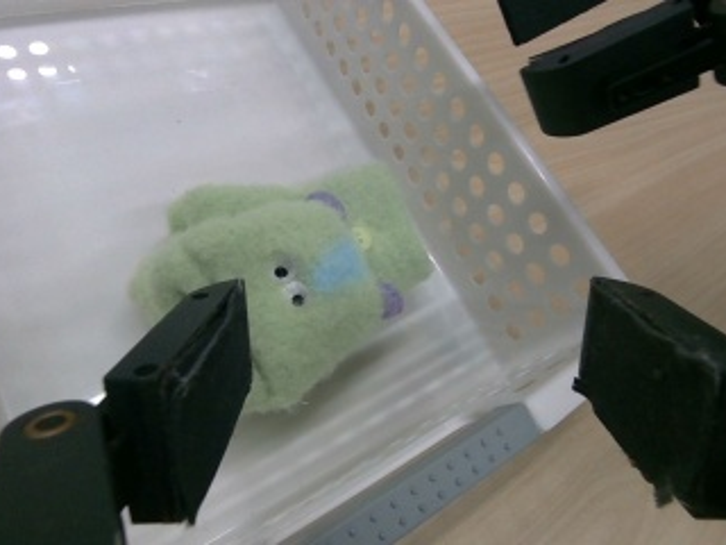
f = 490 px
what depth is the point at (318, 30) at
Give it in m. ~0.277m.
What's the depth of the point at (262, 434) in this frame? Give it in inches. ~7.7in.
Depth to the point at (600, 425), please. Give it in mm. ~238mm.
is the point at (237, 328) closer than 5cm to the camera No.
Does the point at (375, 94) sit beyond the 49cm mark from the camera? No.
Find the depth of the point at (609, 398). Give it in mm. ~87mm.
